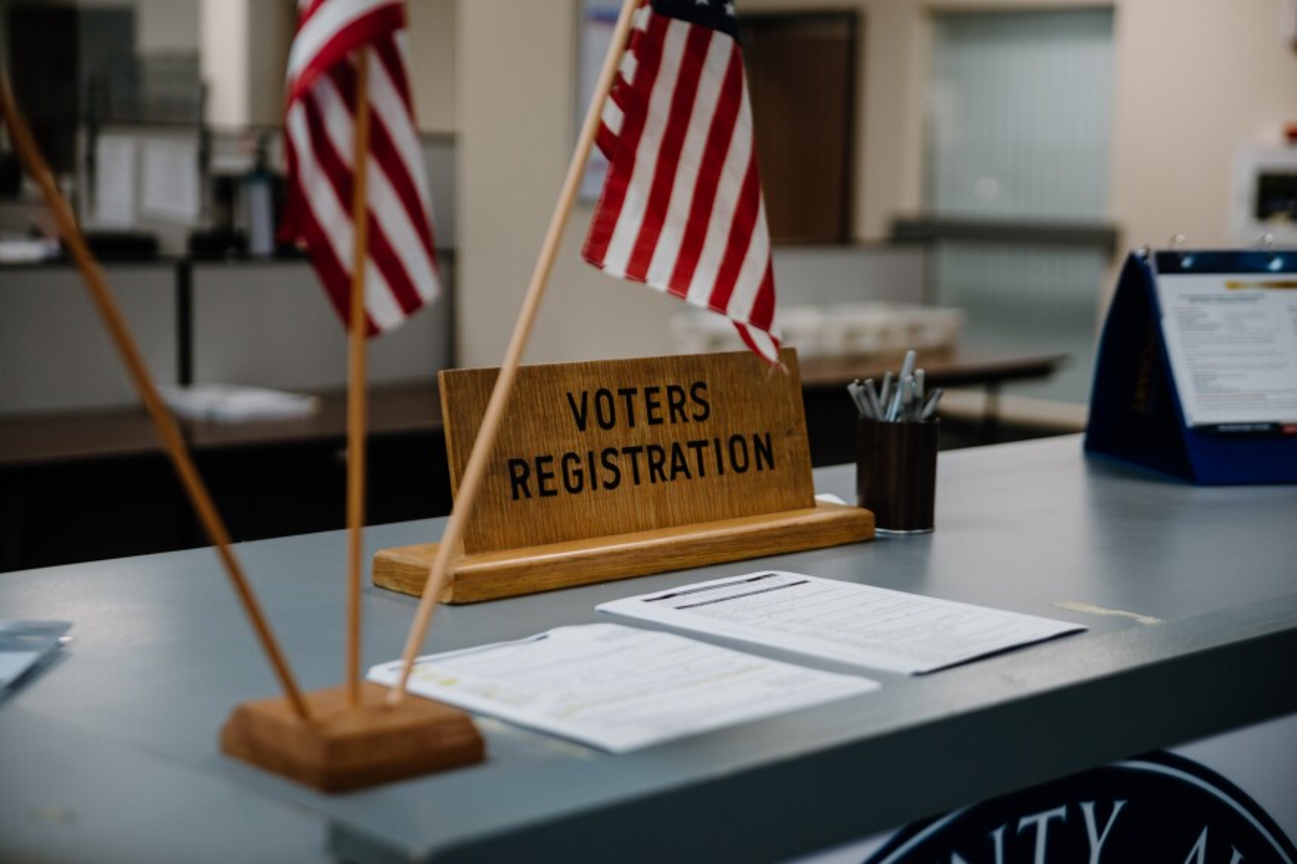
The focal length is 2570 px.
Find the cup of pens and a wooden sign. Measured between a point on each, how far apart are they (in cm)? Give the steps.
Cup of pens: at (896, 448), depth: about 201.6 cm
Wooden sign: at (631, 474), depth: about 187.1 cm
Gap in the image plane: about 20.8 cm
Depth gap = 201.6 - 187.1 = 14.5 cm
Total distance = sqrt(gap in the image plane^2 + depth gap^2) = sqrt(20.8^2 + 14.5^2) = 25.4 cm
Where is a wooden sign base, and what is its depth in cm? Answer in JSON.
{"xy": [625, 555], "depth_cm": 183.1}
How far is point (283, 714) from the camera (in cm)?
142.8
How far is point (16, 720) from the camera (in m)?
1.500
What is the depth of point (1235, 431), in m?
2.316
